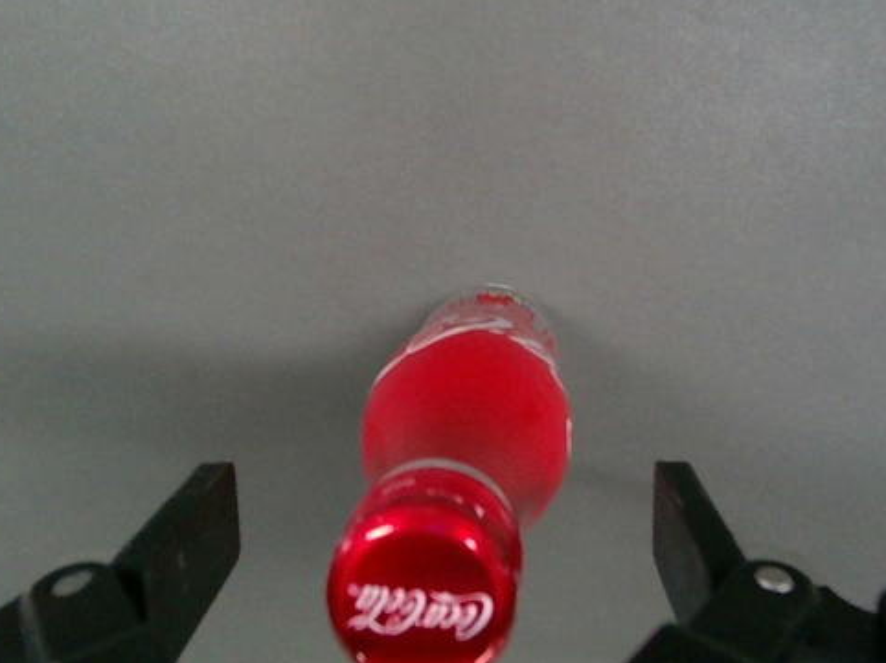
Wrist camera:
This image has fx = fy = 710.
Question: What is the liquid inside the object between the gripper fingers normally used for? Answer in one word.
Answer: Drinking

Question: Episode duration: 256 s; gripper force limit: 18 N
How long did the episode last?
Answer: 256 s

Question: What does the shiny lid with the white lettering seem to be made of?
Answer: It seems to be made of metal.

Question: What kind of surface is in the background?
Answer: It is a plain, smooth grey surface.

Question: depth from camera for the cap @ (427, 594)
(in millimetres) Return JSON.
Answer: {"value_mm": 102}

